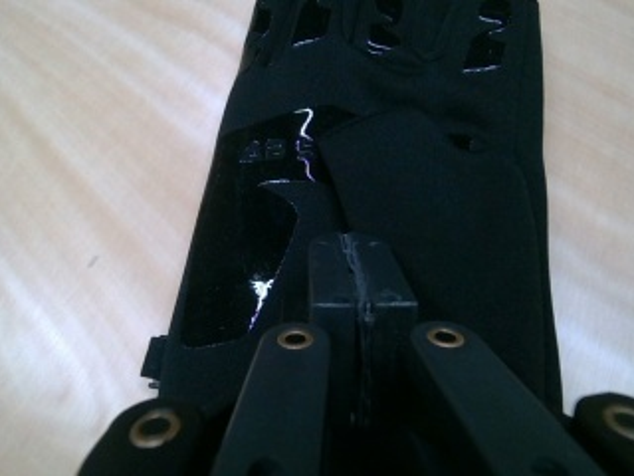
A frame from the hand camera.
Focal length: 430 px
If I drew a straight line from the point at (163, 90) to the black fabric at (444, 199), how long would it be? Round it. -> 11 cm
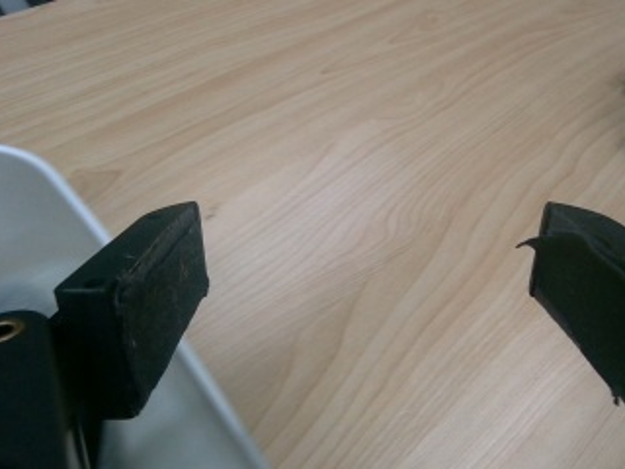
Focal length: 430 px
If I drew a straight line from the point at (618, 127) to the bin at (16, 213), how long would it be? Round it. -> 44 cm
